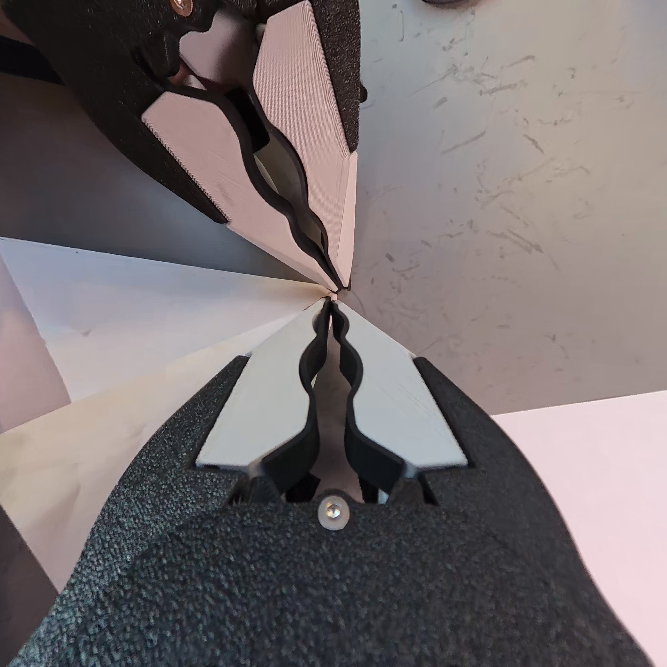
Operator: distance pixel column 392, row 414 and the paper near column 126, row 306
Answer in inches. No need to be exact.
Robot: Somewhere around 7 inches.
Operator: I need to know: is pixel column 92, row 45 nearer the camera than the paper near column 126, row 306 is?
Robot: yes
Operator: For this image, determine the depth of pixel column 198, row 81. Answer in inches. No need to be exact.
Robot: Around 4 inches.
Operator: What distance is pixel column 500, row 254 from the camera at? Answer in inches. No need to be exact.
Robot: I'd estimate 6 inches.
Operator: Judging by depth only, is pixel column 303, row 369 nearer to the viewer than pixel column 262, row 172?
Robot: yes
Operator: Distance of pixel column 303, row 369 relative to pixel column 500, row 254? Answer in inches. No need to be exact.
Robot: roughly 5 inches
